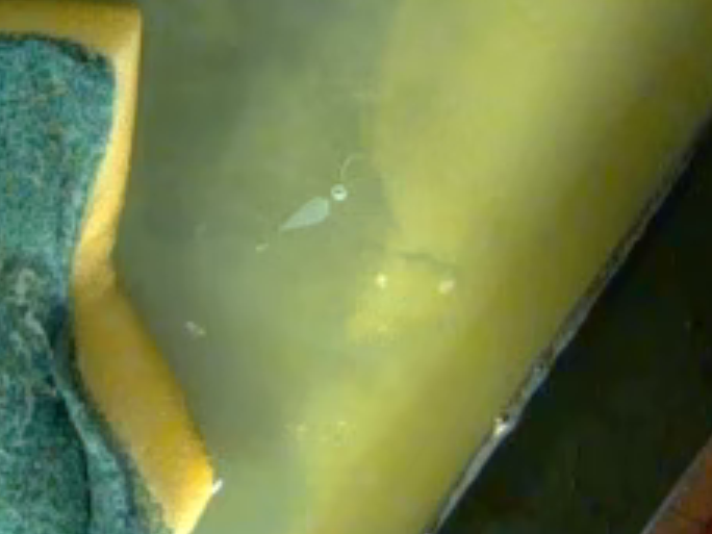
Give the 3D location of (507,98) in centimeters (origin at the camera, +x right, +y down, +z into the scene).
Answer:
(2.7, -3.1, 18.4)

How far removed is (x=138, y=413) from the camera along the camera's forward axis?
0.169 m

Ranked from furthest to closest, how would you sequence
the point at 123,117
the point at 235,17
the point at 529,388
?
the point at 529,388, the point at 235,17, the point at 123,117

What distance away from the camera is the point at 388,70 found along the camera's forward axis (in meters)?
0.177

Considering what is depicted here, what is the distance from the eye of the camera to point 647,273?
193mm

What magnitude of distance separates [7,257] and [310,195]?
57mm

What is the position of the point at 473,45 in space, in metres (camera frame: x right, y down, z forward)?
(0.021, -0.040, 0.179)

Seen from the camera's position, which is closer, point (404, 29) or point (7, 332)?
point (7, 332)

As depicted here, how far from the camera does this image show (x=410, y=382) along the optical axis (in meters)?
0.198

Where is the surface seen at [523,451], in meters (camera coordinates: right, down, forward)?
(0.031, 0.035, 0.200)

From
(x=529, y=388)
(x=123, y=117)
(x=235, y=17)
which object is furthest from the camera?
(x=529, y=388)

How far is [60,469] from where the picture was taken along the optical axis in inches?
6.13

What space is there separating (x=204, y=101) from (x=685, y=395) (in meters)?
0.095

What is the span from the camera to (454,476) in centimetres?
20.6

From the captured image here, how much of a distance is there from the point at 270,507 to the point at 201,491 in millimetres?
21

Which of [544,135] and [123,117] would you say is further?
[544,135]

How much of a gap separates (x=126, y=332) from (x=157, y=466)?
23 millimetres

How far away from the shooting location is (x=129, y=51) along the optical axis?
14.8cm

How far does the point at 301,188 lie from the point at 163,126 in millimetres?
27

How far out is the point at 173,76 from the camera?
0.169 meters

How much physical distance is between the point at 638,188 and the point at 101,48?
10.7 centimetres

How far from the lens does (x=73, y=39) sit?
0.450ft
